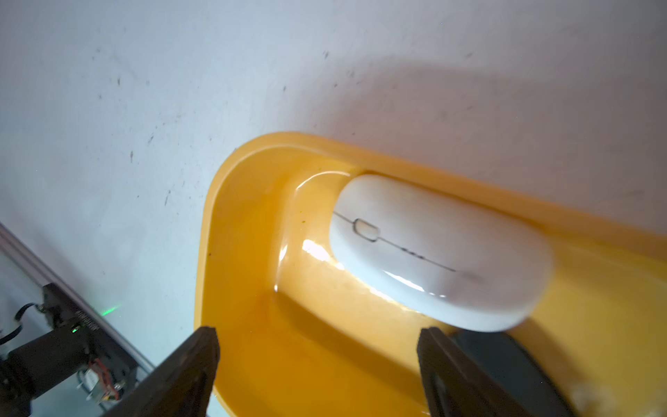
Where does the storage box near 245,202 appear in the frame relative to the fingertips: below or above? Above.
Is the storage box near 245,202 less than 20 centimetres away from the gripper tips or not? Yes.
